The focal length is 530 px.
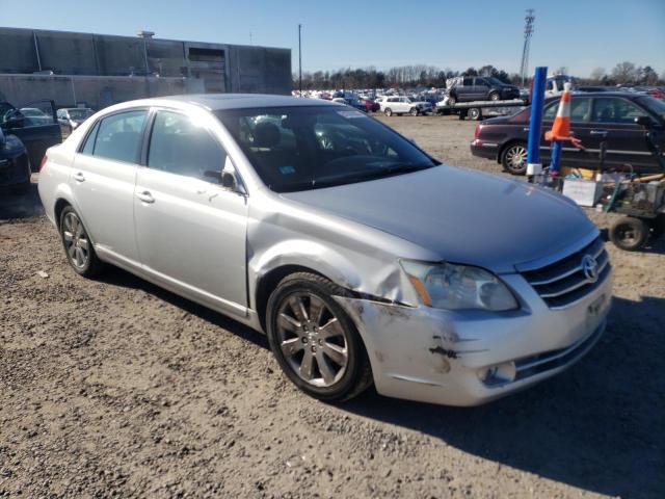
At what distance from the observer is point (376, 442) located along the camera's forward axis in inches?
104

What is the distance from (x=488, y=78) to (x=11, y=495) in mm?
35890

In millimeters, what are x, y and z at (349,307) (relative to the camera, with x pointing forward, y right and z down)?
(2611, 85, 286)

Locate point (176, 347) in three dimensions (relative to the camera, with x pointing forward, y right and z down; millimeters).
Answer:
(3678, -1091, 685)

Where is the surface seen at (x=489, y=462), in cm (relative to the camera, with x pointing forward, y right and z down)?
(251, 75, 101)

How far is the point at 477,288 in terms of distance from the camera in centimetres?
242

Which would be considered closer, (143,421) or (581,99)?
(143,421)

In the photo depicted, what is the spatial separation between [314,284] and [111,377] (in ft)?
5.08

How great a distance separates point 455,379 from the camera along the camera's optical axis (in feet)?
7.90

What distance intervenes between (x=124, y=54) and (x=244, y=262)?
6463 cm

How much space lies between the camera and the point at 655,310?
404 centimetres

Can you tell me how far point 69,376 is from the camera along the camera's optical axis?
3.35 metres

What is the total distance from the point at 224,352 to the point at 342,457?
1.33 meters

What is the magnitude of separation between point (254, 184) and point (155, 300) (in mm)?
1874

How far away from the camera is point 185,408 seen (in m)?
2.98

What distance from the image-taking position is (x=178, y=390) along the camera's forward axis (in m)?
3.16

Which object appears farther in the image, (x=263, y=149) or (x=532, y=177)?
(x=532, y=177)

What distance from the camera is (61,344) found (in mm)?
3775

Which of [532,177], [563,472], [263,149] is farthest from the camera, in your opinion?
[532,177]

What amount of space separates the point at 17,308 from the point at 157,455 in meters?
2.61

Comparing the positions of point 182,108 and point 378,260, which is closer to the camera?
point 378,260

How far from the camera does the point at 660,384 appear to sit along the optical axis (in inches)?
121

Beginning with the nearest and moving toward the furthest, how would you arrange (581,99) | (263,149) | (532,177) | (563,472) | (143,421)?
1. (563,472)
2. (143,421)
3. (263,149)
4. (532,177)
5. (581,99)
